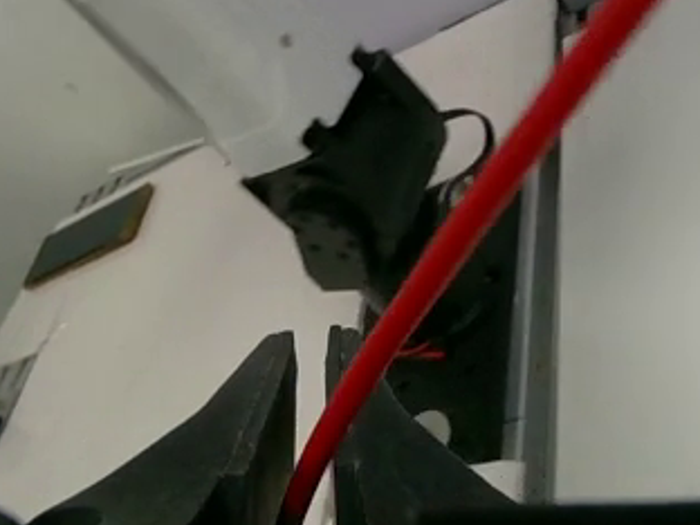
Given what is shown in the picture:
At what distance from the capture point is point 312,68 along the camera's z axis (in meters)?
0.356

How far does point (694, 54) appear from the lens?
48.4cm

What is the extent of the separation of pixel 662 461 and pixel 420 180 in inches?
6.00

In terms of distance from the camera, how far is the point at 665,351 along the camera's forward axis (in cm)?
37.4

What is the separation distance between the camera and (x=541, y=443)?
0.388 meters

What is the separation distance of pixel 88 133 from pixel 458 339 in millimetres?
564

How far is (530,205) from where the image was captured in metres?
0.480

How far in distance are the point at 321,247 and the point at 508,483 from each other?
0.129 meters

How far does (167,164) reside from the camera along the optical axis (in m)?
0.870

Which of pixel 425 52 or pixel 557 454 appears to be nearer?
pixel 557 454

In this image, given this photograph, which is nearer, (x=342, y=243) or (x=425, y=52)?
(x=342, y=243)

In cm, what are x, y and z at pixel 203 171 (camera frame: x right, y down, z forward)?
(-13.3, -8.2, 79.9)

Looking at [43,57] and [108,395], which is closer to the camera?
[108,395]

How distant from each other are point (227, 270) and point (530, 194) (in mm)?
257

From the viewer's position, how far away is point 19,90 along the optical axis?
2.794 ft

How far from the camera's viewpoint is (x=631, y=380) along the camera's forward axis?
376 millimetres

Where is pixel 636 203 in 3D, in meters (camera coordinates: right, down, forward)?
(0.142, -0.030, 0.441)
